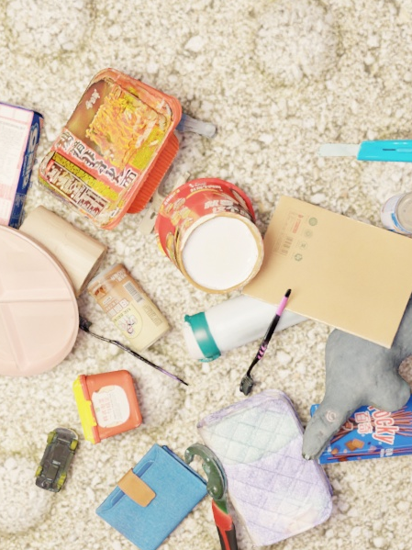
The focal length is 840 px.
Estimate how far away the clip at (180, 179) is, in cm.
114.1
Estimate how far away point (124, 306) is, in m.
1.105
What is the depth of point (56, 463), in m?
1.144
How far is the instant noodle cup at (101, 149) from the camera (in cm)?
108.3
